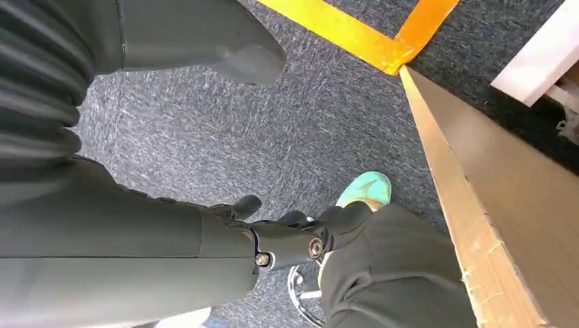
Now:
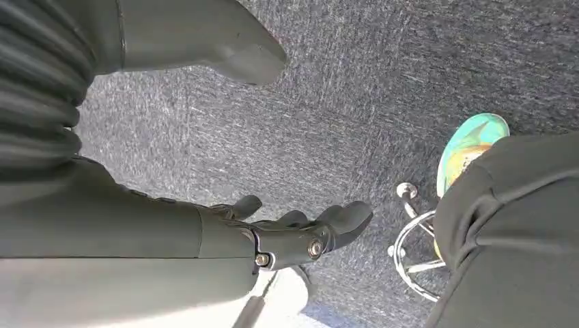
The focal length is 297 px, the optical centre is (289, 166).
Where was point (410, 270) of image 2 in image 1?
[301, 296]
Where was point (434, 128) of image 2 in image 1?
[337, 175]
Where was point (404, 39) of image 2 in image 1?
[320, 96]
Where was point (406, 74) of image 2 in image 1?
[319, 125]
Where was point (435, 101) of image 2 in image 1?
[340, 153]
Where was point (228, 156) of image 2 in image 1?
[152, 164]
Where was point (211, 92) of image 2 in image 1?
[144, 100]
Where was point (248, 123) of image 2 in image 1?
[177, 137]
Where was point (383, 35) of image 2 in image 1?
[304, 89]
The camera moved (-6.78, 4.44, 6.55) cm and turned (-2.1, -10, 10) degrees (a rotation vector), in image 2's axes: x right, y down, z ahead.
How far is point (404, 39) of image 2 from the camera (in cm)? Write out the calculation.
Match in image 1: (320, 96)
Lens distortion: small
Corrected for the turn = (320, 96) rotated by (2.1, 10, -10) degrees = (360, 73)
Shift in x = 360 - 404 = -44 px
Pixels from centre = 360 - 289 = 71 px
Depth = (focal length * move right - pixels from centre * move ahead) / shift = (297 * (-6.78) - 71 * 6.55) / (-44) = (-2013.66 - 465.05) / (-44) = -2478.71 / (-44) = 56.3 cm
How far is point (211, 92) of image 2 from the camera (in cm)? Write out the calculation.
Match in image 1: (144, 100)
Lens distortion: small
Corrected for the turn = (144, 100) rotated by (2.1, 10, -10) degrees = (193, 114)
Shift in y = 114 - 92 = 22 px
Pixels from centre = 114 - 166 = -52 px
Depth = (focal length * move down - pixels from centre * move ahead) / shift = (297 * 4.44 - (-52) * 6.55) / 22 = (1318.68 - (-340.6)) / 22 = 1659.28 / 22 = 75.4 cm
